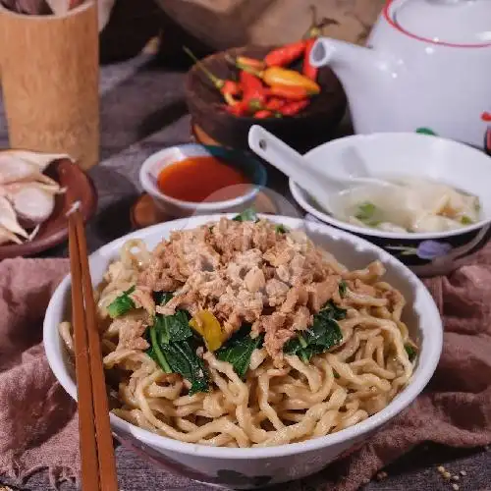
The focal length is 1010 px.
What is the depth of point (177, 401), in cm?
45.8
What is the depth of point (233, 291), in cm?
45.6
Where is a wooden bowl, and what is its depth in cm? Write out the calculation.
Pixel: (284, 128)
Edges: (186, 94), (341, 118)
Size in the image = sqrt((341 - 186)**2 + (118 - 94)**2) = 157 px
Actual size ~ 10.6 cm
Depth = focal length * actual size / size in the image = 1010 * 10.6 / 157 = 68.2 cm
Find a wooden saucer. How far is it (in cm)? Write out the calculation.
Pixel: (153, 215)
Edges: (130, 213), (273, 203)
Size in the image = sqrt((273 - 130)**2 + (213 - 203)**2) = 143 px
Actual size ~ 9.0 cm
Depth = focal length * actual size / size in the image = 1010 * 9.0 / 143 = 63.6 cm
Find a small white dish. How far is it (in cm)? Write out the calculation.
Pixel: (206, 205)
Edges: (139, 180), (265, 179)
Size in the image = sqrt((265 - 139)**2 + (180 - 179)**2) = 126 px
Actual size ~ 8.1 cm
Depth = focal length * actual size / size in the image = 1010 * 8.1 / 126 = 64.9 cm
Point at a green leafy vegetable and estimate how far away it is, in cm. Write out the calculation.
Pixel: (177, 346)
Edges: (154, 293), (197, 391)
Size in the image = sqrt((197 - 154)**2 + (391 - 293)**2) = 107 px
Actual size ~ 4.8 cm
Depth = focal length * actual size / size in the image = 1010 * 4.8 / 107 = 45.3 cm
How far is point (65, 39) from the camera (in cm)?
64.2
